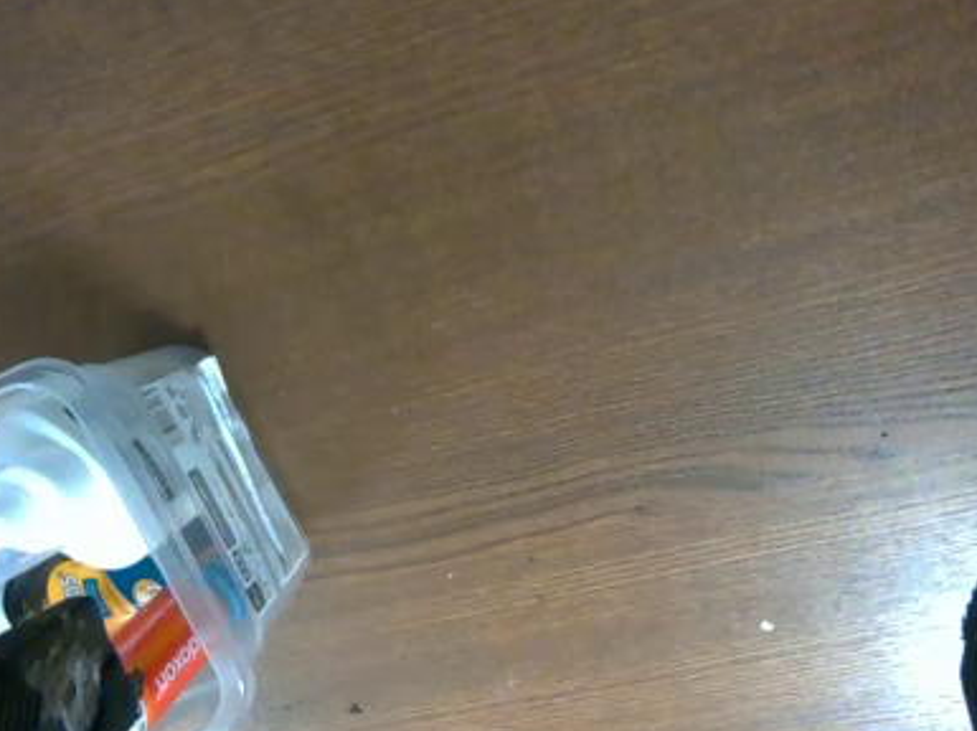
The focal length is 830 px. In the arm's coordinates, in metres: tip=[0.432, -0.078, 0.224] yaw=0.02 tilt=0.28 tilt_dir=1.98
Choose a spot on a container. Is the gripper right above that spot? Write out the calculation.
Container: at (92, 460)
Going straight down, the gripper lands at: (573, 336)
Offset right in the picture ~ -0.140 m
Offset up in the picture ~ -0.026 m
Picture right, in the arm's axes = (cos(yaw), sin(yaw)) = (cos(0.02), sin(0.02)) = (1.000, 0.020)
Picture up, in the arm's axes = (-sin(yaw), cos(yaw)) = (-0.020, 1.000)
Move = offset right * picture right + offset up * picture up = -0.140 * (1.000, 0.020) + (-0.026) * (-0.020, 1.000) = (-0.139, -0.029) m
New position = tip + move = (0.432, -0.078) + (-0.139, -0.029) = (0.293, -0.107) m
Distance to move = sqrt((-0.139)**2 + (-0.029)**2) = 0.142 m
Lined up (within 0.02 m)? 0.142 >= 0.02, so no
